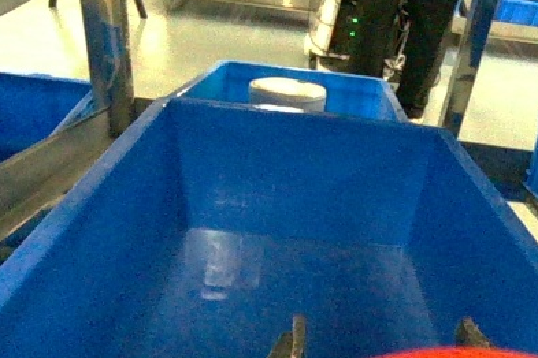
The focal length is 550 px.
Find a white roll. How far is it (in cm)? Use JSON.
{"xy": [284, 92], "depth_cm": 95.4}
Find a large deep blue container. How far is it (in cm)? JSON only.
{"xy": [244, 198], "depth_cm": 70.8}
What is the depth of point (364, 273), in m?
0.677
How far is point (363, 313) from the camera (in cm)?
61.1
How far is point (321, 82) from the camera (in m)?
1.066
